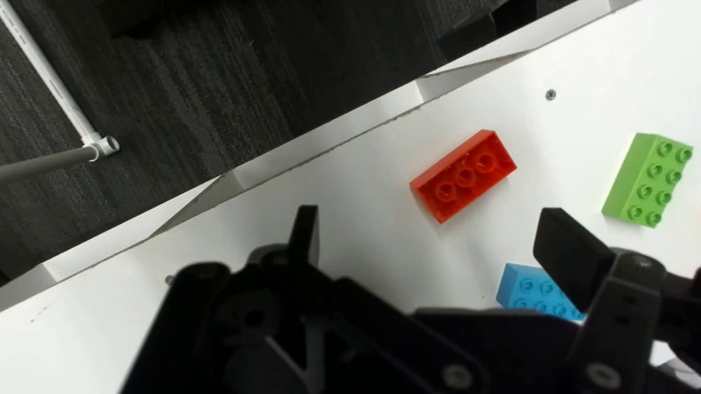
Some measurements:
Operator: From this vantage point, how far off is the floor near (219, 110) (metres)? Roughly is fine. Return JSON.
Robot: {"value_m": 1.07}
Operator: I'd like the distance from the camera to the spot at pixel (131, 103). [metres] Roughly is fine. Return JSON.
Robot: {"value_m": 1.04}
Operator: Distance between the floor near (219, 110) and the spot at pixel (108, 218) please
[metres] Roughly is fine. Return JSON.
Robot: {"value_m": 0.43}
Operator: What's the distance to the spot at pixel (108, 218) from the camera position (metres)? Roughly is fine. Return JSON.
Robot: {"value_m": 1.11}
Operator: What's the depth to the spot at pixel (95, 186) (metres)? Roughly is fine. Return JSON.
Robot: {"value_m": 1.08}
